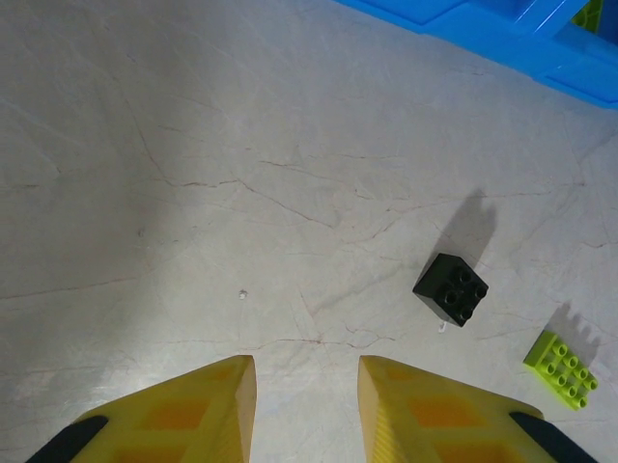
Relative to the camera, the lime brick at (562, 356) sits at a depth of 0.273 meters.
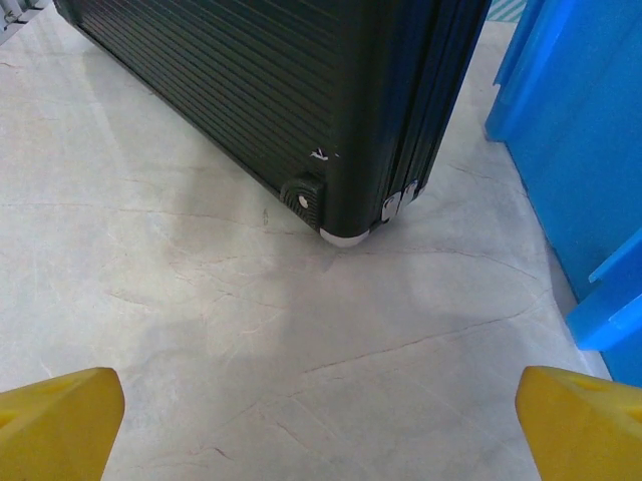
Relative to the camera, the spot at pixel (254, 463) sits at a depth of 0.132 meters.
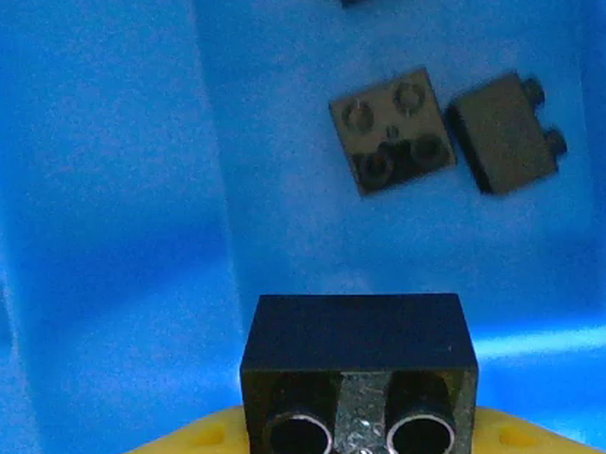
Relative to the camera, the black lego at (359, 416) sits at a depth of 0.077 meters.
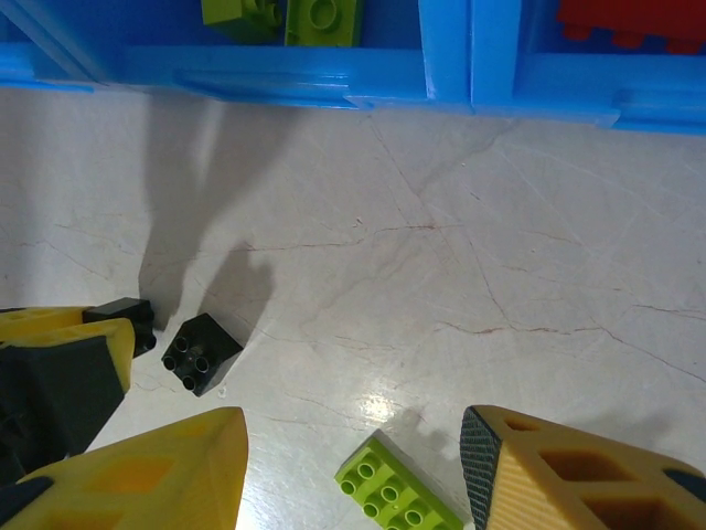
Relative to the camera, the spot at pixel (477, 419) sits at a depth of 0.083 meters.
